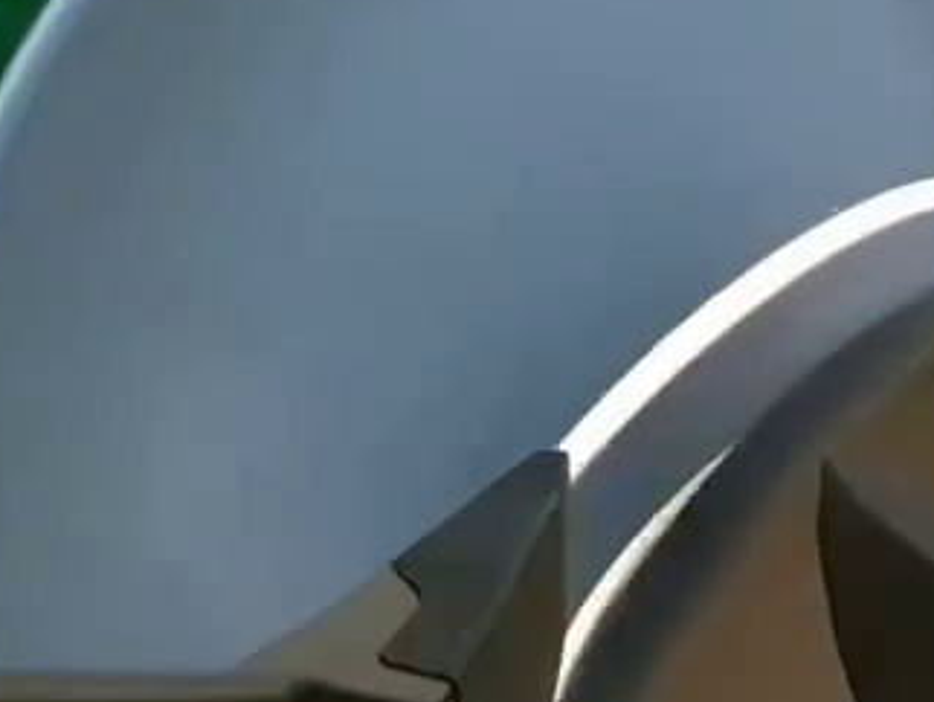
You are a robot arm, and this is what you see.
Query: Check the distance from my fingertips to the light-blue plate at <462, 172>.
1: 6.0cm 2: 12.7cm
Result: 1
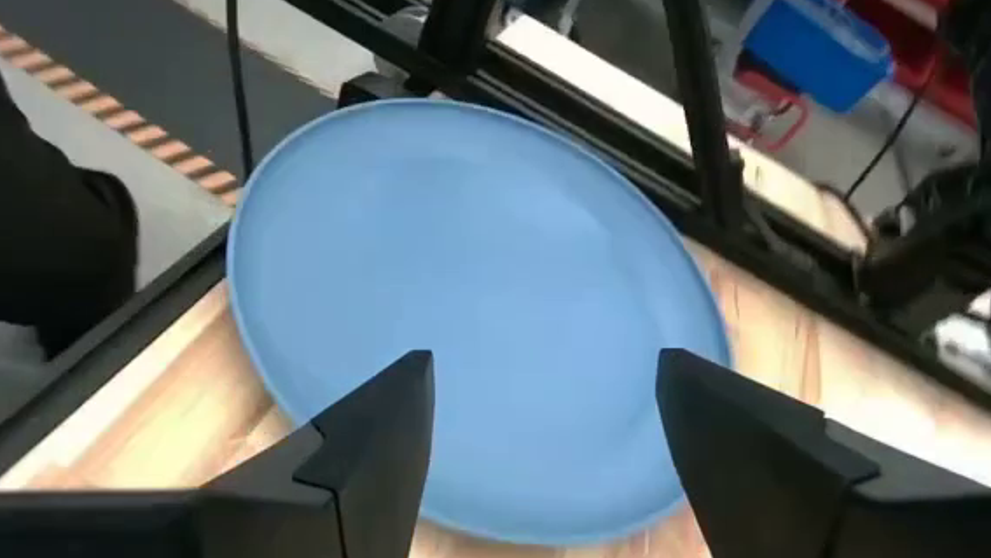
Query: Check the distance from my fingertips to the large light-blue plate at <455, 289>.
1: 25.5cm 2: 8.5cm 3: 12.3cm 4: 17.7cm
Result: 4
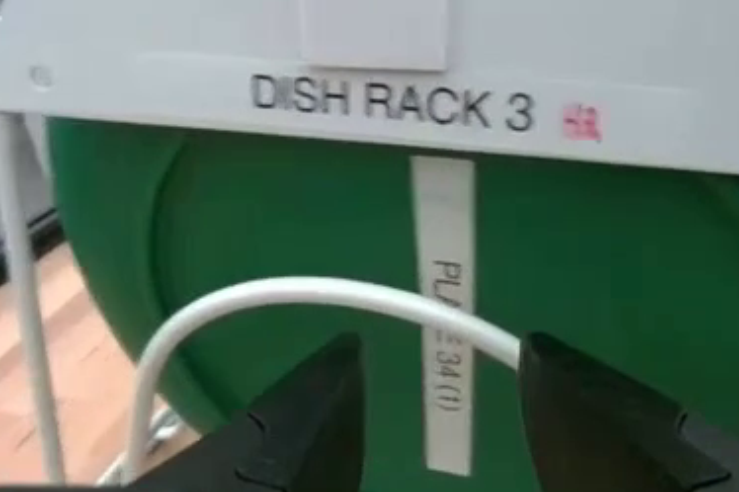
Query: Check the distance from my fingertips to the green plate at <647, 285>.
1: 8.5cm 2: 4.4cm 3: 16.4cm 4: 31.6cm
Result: 2
